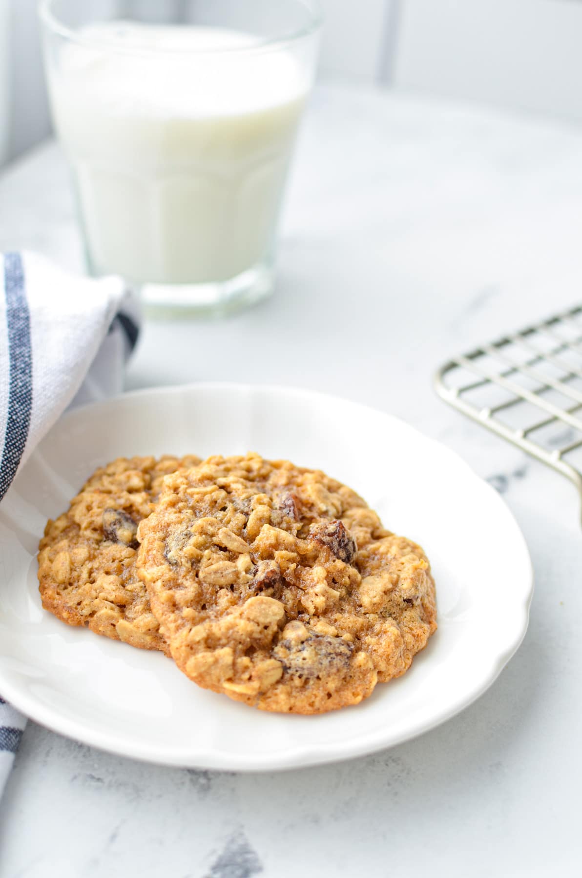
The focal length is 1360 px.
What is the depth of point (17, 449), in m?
0.34
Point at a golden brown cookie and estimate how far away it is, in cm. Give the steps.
Location: (282, 586)
Edges: (145, 520), (417, 651)
Size in pixels = √((417 − 145)² + (651 − 520)²) = 302 px
Real size ≈ 7.0 cm
Distance = focal length × real size / size in pixels = 1360 × 7.0 / 302 = 31.5 cm
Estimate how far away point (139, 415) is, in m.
0.38
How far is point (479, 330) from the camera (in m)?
0.47
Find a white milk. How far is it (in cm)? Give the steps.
Location: (176, 147)
Edges: (150, 26), (203, 282)
Size in pixels = √((203 − 150)² + (282 − 26)²) = 261 px
Real size ≈ 8.1 cm
Distance = focal length × real size / size in pixels = 1360 × 8.1 / 261 = 42.2 cm
